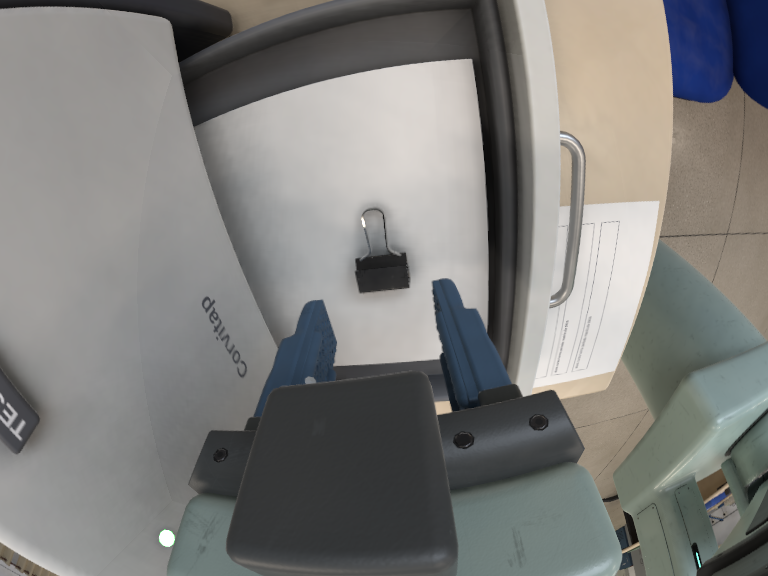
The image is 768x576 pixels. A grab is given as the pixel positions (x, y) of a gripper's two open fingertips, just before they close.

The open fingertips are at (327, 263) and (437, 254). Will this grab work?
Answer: Yes

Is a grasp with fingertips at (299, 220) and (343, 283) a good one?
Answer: No

